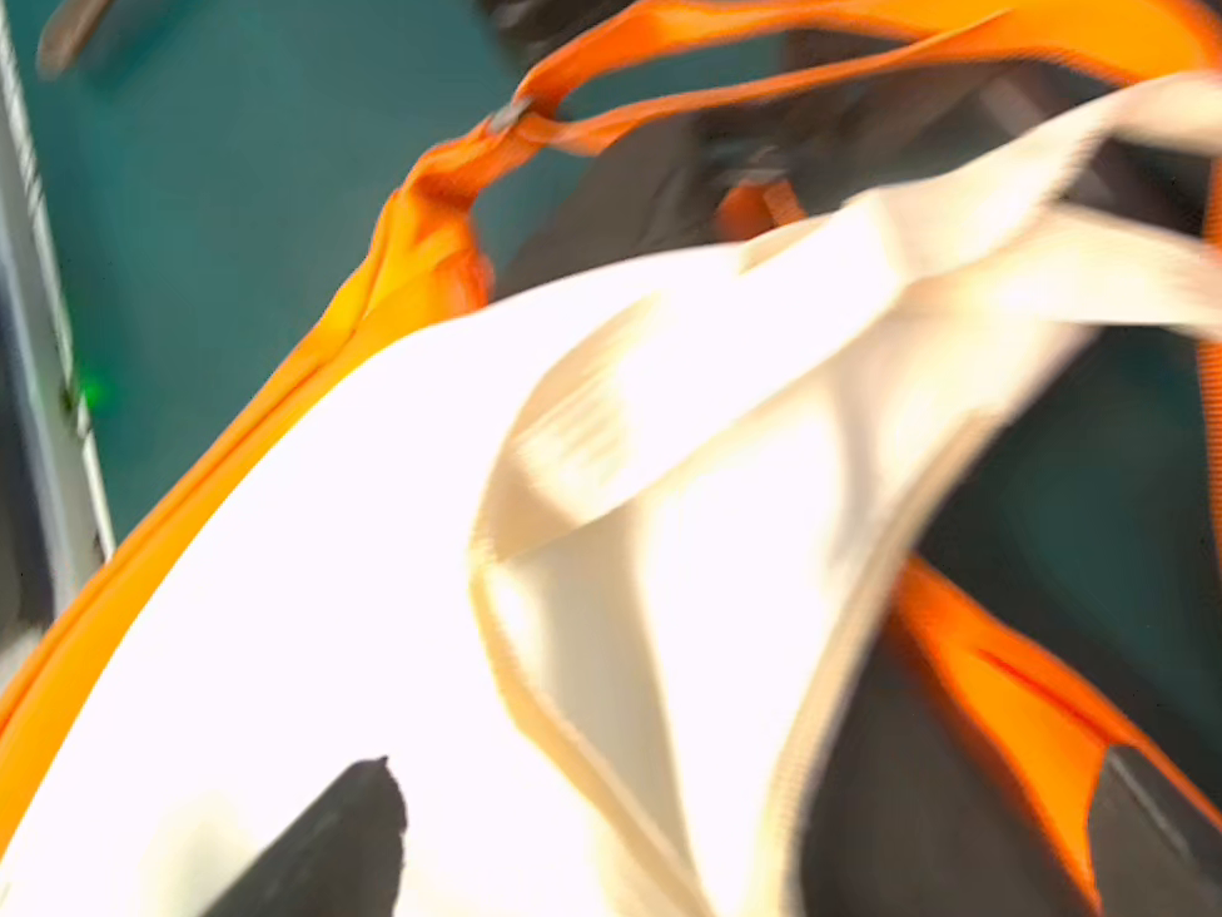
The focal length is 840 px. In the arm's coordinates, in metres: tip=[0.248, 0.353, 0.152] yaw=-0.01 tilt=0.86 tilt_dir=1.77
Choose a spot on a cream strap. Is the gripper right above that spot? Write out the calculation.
Cream strap: pixel (597, 450)
Where the gripper would land: (852, 773)
Offset right in the image ≈ -0.044 m
Offset up in the image ≈ 0.059 m
Image right, in the arm's axes = (cos(yaw), sin(yaw)) = (cos(-0.01), sin(-0.01)) = (1.000, -0.010)
Image up, in the arm's axes = (-sin(yaw), cos(yaw)) = (0.010, 1.000)
Move = offset right * image right + offset up * image up = -0.044 * (1.000, -0.010) + 0.059 * (0.010, 1.000) = (-0.043, 0.059) m
New position = tip + move = (0.248, 0.353) + (-0.043, 0.059) = (0.205, 0.412) m
Length of the move = sqrt((-0.043)^2 + 0.059^2) = 0.073 m
Lined up (within 0.02 m)? 0.073 >= 0.02, so no
